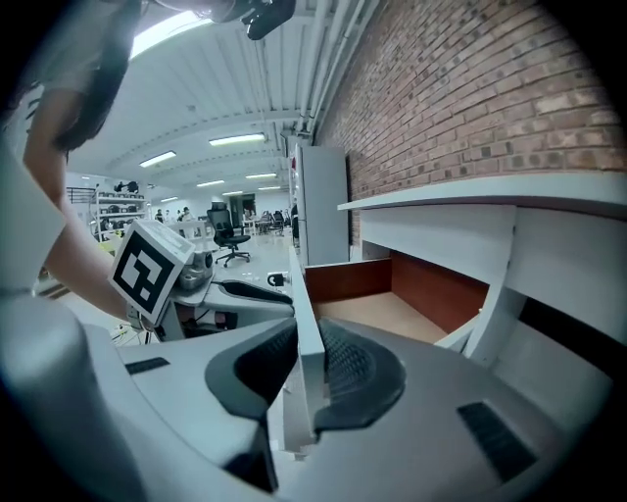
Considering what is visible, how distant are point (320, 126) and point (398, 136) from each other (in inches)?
96.40

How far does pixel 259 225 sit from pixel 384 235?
472.5 cm

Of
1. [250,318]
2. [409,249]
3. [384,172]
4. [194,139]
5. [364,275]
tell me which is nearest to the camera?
[250,318]

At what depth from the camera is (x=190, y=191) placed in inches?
159.01

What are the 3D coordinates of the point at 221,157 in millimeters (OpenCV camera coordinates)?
(-2719, -2741, 3749)

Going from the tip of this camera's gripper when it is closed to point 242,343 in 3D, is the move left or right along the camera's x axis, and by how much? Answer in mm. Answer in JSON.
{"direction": "left", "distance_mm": 29}

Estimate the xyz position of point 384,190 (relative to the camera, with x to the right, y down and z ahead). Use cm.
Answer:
(57.5, -43.5, 104.3)

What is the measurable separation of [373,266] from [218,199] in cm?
525.0

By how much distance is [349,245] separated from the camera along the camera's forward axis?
178.0cm

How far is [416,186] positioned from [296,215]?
2.207m

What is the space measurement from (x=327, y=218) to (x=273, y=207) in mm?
3293

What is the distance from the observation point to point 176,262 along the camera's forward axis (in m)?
0.093

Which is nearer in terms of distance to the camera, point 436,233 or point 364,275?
point 436,233

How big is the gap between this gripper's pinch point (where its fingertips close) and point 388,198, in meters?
0.166

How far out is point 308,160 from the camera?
1469 mm

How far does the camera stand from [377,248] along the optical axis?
365 millimetres

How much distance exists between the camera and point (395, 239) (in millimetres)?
244

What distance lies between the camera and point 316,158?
147.9cm

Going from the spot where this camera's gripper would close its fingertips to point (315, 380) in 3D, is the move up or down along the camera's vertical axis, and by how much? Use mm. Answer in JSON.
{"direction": "down", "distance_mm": 41}

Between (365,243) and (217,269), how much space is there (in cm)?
258.6

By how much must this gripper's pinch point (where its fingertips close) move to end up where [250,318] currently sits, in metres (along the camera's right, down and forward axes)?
(-0.054, 0.019, 0.028)

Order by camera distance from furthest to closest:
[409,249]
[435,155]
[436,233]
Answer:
1. [435,155]
2. [409,249]
3. [436,233]

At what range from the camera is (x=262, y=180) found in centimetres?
423.0

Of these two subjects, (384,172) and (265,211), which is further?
(265,211)

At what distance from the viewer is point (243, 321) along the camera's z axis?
132 mm

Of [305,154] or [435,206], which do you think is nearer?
[435,206]

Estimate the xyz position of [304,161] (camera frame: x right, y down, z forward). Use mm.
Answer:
(-68, -918, 1466)
